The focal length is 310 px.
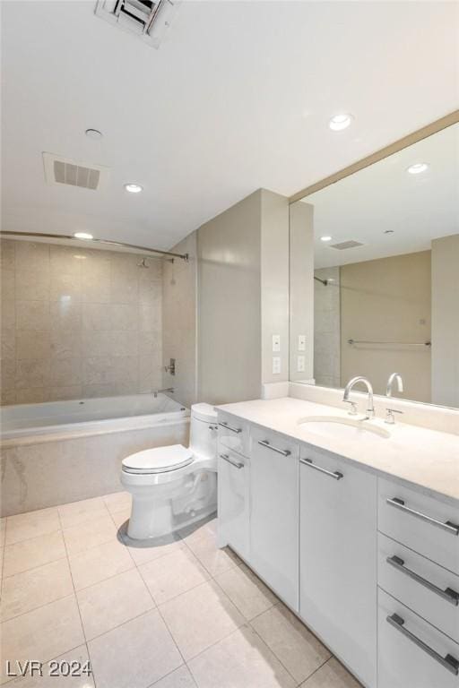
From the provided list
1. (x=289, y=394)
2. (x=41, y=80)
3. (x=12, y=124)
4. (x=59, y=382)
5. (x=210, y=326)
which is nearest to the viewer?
(x=41, y=80)

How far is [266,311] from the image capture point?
2.12m

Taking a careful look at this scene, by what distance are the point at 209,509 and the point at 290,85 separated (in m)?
2.47

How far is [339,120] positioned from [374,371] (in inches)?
50.6

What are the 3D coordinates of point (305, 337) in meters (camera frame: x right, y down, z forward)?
(0.55, -0.05, 2.25)

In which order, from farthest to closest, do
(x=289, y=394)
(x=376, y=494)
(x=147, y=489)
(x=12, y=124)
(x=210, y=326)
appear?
(x=210, y=326) → (x=289, y=394) → (x=147, y=489) → (x=12, y=124) → (x=376, y=494)

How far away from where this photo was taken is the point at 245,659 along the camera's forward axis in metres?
1.23

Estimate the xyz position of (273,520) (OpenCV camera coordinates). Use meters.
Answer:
(0.21, 0.82, 1.44)

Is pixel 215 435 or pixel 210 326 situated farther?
pixel 210 326

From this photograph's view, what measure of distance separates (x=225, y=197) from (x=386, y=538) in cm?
218

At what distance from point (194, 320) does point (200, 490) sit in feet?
5.01

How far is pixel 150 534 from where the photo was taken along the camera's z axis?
197 centimetres

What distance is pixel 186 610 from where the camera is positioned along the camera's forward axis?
1.45m

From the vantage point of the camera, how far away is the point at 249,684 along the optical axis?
3.73 feet

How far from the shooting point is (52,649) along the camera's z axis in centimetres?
127

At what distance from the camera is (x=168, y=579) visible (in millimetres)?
1637

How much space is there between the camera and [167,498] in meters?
1.96

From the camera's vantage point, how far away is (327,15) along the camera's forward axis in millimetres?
983

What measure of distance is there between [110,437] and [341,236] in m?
2.33

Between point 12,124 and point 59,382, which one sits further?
point 59,382

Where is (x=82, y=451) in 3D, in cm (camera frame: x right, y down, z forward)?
(-115, 84, 244)

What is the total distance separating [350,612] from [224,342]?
5.84 ft

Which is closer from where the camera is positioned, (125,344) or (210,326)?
(210,326)
